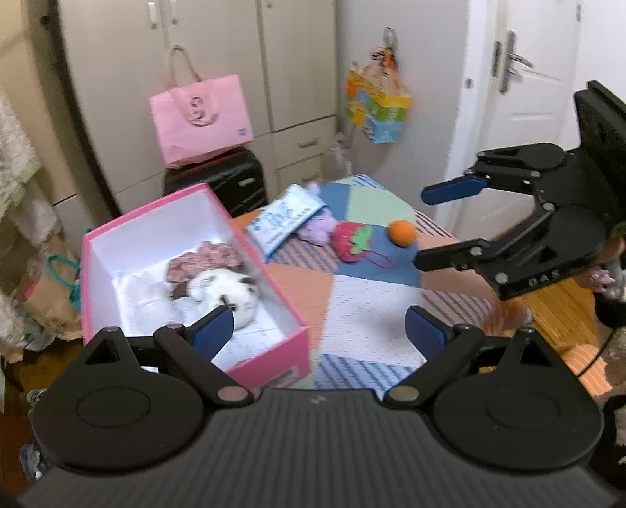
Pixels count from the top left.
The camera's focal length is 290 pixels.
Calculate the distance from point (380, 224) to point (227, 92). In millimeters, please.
Approximately 732 mm.

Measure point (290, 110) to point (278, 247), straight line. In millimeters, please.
Approximately 905 mm.

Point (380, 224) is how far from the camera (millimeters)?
Approximately 494 mm.

